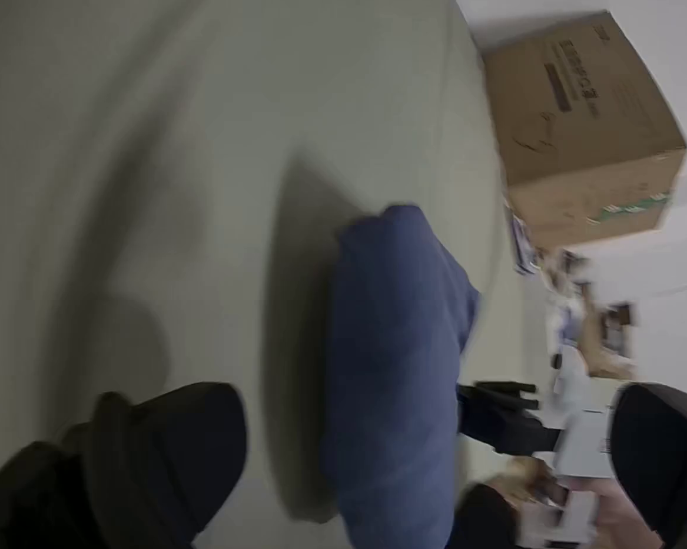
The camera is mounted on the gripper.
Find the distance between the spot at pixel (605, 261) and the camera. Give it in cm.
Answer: 237.2 cm
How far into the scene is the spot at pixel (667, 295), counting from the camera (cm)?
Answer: 205.1 cm
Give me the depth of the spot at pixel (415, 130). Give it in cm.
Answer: 34.3 cm
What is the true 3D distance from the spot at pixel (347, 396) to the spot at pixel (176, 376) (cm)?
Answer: 8.0 cm
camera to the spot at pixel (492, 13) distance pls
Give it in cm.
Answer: 76.3 cm
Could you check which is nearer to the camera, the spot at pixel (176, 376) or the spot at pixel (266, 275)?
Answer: the spot at pixel (176, 376)
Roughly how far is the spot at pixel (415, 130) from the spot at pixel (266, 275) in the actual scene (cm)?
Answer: 26.4 cm
